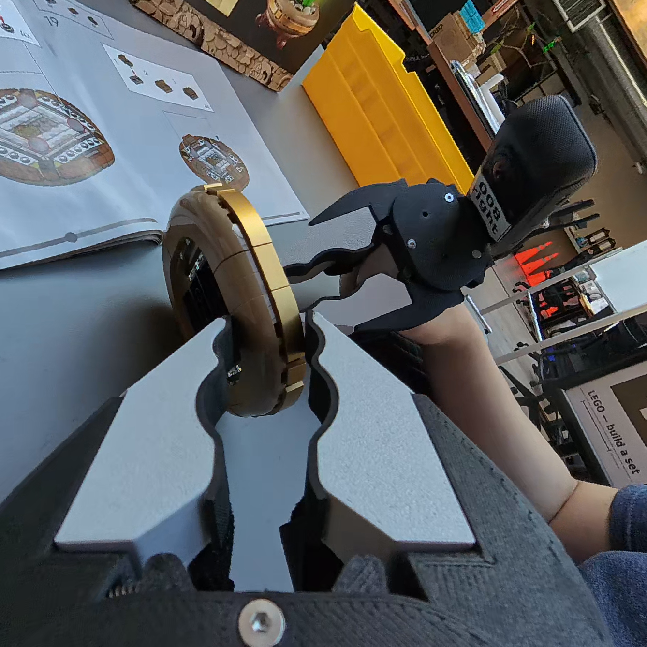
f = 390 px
Query: Point column 84, row 338 and point column 198, row 361: distance, in cm? Leave out the unit.
Result: 9.2
Query: Estimate the camera's range to point column 198, row 361. I need it in cm. Leave out the unit.
Result: 10.2
Query: Is point column 419, row 497 nearer the camera than point column 84, row 338 is? Reply YES or NO.
Result: YES
Query: camera to point column 526, row 119 distance pls
I need it in cm. Leave out the unit.
Result: 19.2
